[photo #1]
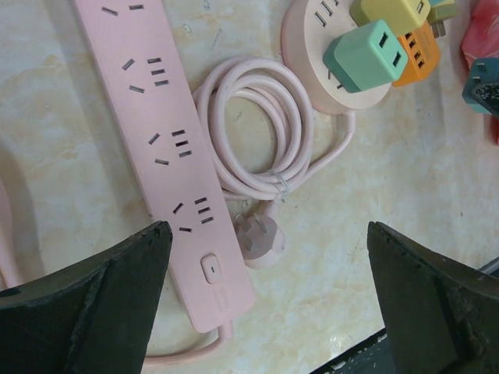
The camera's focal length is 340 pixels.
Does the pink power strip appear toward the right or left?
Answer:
left
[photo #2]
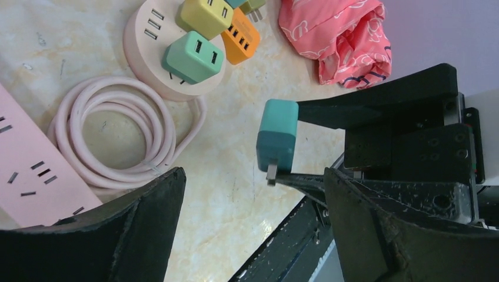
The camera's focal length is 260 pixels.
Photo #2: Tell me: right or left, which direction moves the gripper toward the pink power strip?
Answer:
left
